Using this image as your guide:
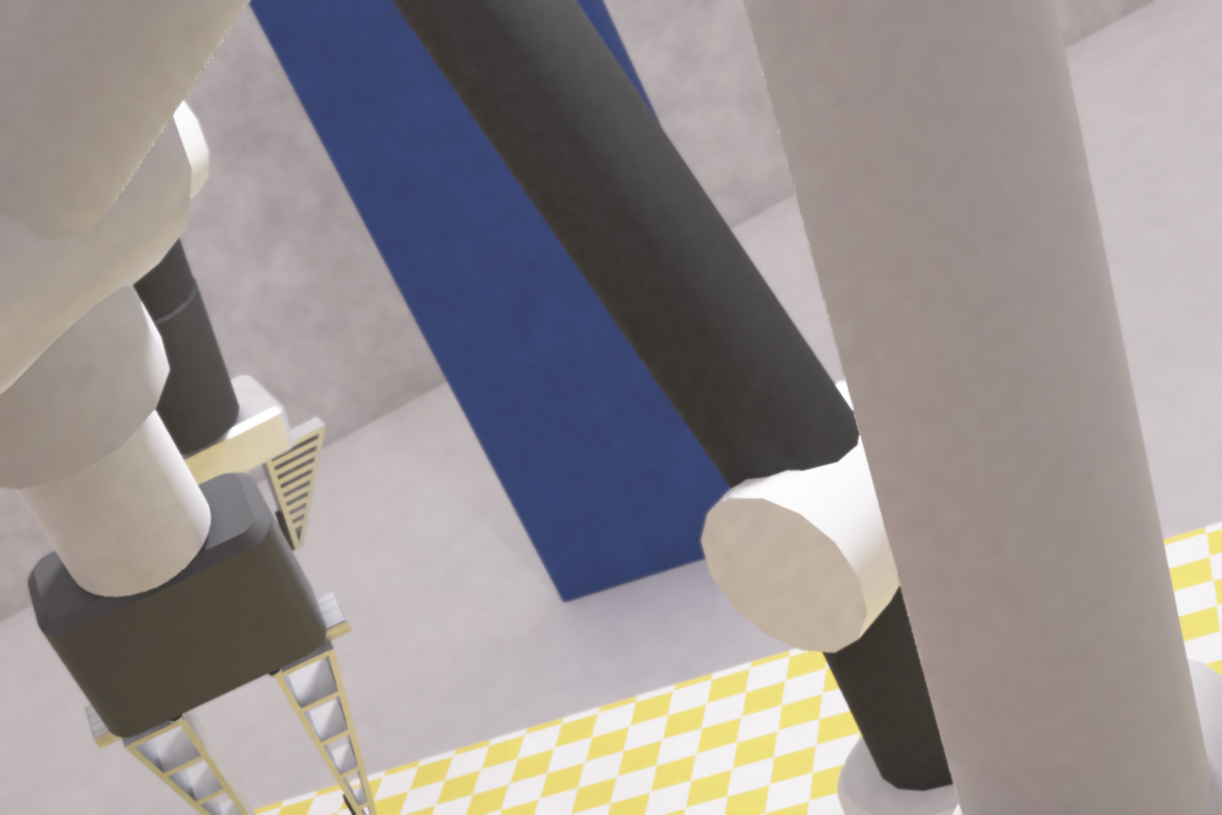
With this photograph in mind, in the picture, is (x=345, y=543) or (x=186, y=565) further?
(x=345, y=543)

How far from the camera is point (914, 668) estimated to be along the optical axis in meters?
0.89

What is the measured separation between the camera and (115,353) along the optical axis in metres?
0.62

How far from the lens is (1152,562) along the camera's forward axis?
57.6cm

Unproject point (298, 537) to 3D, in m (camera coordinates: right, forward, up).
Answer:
(-0.166, 1.220, -0.069)

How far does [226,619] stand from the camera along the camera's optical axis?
2.315ft

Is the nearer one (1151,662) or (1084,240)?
(1084,240)

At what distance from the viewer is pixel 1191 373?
270.6cm

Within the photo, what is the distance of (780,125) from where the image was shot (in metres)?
0.53

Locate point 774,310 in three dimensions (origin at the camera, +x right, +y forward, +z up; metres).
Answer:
(0.062, 0.867, 0.036)

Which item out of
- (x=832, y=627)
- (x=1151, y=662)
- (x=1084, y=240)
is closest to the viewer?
(x=1084, y=240)

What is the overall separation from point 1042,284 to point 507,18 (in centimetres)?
34.8

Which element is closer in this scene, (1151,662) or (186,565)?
(1151,662)

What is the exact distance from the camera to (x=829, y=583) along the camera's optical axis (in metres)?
0.86

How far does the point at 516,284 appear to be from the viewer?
269.5 centimetres

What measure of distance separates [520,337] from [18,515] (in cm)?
129.4

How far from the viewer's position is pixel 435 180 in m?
2.65

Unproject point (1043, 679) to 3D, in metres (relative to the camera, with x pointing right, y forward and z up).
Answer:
(0.108, 0.575, -0.068)

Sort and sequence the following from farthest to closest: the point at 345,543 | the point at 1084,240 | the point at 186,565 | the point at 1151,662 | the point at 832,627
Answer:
the point at 345,543
the point at 832,627
the point at 186,565
the point at 1151,662
the point at 1084,240

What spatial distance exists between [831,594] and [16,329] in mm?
379

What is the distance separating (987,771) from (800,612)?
282 mm

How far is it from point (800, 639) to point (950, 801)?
9.0 cm
